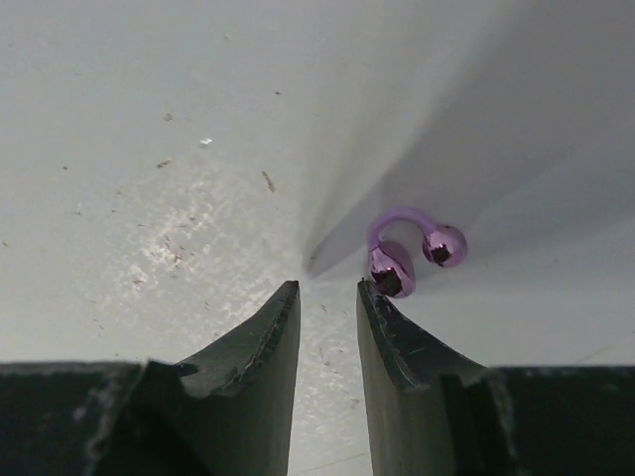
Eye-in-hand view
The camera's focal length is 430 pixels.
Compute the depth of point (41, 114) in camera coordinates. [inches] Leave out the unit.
5.8
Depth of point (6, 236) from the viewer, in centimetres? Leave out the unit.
18.9
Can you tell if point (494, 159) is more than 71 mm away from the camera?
yes
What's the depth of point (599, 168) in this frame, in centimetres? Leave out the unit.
10.6
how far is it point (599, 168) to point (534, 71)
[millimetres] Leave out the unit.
31
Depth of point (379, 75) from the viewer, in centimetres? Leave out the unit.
10.9
